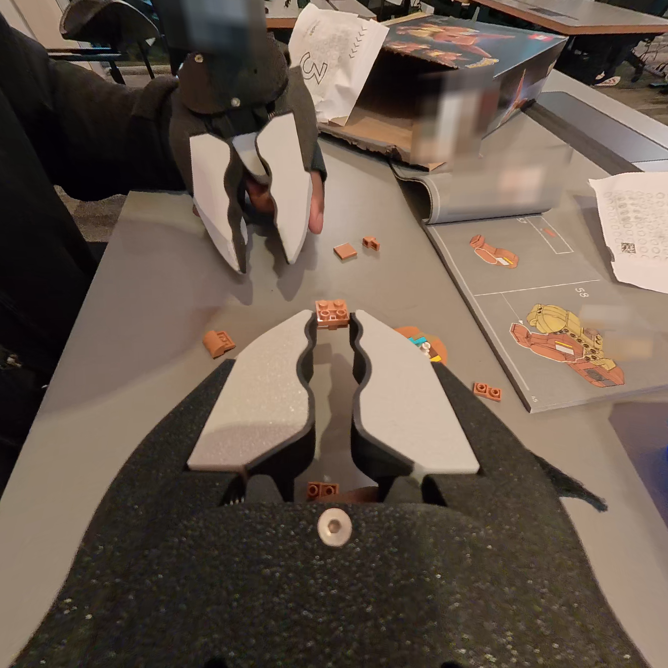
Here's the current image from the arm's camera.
Depth to the spot at [637, 644], please. Answer in mm. Answer in JSON.
Answer:
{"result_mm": 120}
Checking: how far is the spot at [557, 102] from my camera right now? Answer in mm. Answer in JSON.
Answer:
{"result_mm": 481}
From where the camera sits, does the spot at [200, 507] lie nearer than the spot at [201, 373]? Answer in JSON.
Answer:
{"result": true}
I need to know which is nearer the camera, the spot at [335, 476] or the spot at [90, 229]. Answer in JSON.
Answer:
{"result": "spot at [335, 476]"}
